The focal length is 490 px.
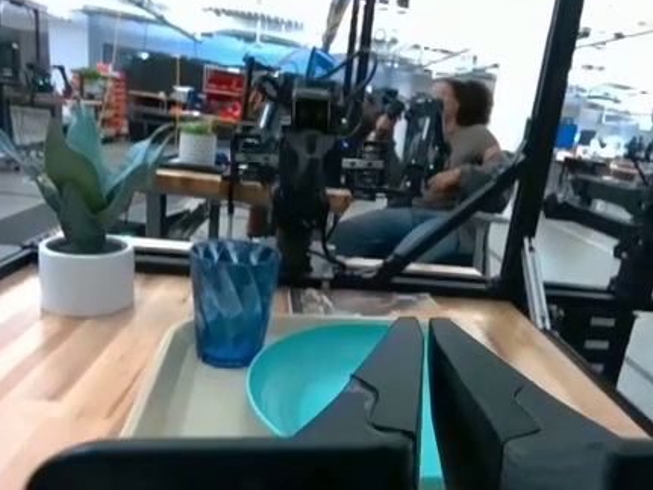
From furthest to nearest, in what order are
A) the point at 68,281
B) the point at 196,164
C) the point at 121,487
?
the point at 196,164
the point at 68,281
the point at 121,487

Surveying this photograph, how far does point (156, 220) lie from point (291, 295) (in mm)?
1294

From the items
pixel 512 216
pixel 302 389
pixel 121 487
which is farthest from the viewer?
pixel 512 216

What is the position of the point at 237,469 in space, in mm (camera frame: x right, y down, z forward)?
(-6, 16, 36)

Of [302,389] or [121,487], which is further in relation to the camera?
[302,389]

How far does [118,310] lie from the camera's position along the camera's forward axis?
62.9 centimetres

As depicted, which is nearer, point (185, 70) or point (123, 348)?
point (123, 348)

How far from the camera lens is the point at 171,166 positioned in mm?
1911

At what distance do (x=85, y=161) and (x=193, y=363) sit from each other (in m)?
0.245

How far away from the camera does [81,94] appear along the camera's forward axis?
16.095ft

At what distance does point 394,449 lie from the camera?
0.116 ft

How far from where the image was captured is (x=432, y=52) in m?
4.591

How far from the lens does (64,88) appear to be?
4.921 meters

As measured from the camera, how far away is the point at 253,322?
517 mm

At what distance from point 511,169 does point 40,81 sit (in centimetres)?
529.9

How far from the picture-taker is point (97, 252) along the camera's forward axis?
2.072ft

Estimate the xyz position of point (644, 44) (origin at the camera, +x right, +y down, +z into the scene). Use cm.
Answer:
(302.4, -191.5, 432.9)

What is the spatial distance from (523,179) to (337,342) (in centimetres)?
41.7

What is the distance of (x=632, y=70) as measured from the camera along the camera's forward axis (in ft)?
14.442

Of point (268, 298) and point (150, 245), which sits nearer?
point (268, 298)

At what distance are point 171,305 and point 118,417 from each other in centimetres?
24.0

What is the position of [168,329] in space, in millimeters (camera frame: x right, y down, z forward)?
(-163, 89, 537)

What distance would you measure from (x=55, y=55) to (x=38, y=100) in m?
0.452
